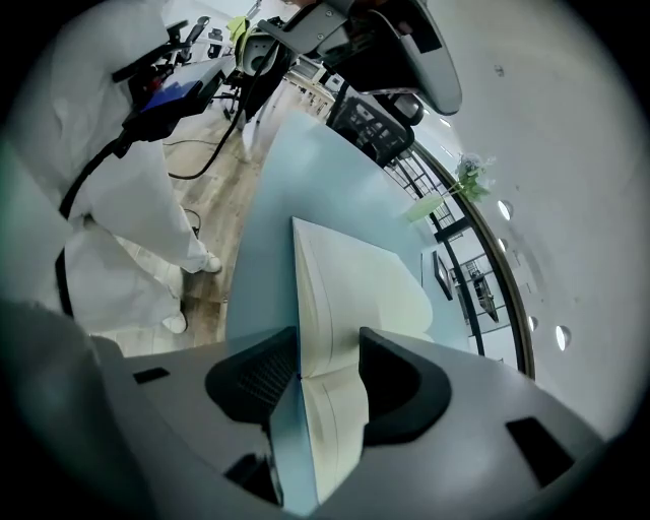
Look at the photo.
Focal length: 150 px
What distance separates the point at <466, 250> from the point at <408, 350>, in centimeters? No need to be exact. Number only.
744
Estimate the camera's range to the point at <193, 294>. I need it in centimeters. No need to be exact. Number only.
63
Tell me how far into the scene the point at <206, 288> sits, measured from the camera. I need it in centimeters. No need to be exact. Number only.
69
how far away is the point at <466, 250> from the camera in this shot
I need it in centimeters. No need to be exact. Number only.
490
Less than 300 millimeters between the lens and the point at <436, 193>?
no
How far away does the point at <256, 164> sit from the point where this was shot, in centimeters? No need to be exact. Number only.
130
